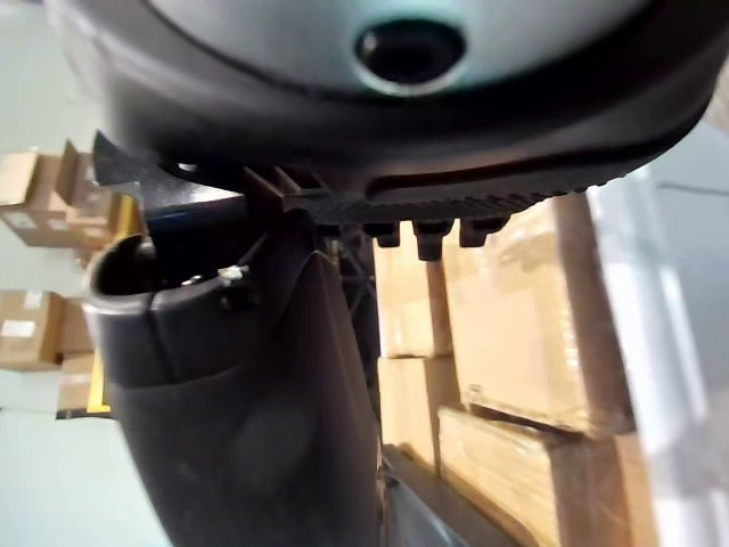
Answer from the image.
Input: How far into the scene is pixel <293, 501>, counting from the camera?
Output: 6.4 cm.
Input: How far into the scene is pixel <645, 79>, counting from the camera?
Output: 4.8 cm.
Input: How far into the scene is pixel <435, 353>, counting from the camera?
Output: 33.6 cm.
